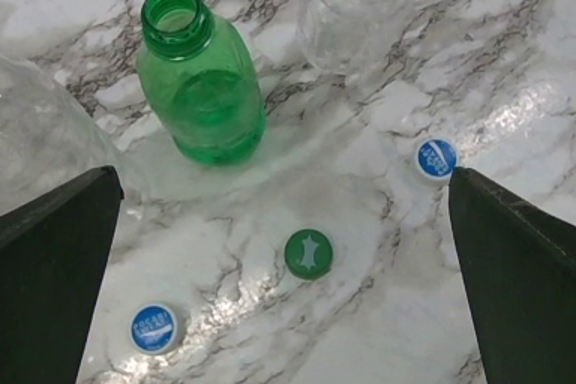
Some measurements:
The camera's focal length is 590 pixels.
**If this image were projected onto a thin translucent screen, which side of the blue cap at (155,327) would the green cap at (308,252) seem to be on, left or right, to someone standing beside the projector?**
right

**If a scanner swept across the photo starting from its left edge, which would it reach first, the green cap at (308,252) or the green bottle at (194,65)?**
the green bottle

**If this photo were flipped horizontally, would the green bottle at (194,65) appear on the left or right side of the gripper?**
right

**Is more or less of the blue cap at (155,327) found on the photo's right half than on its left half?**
less

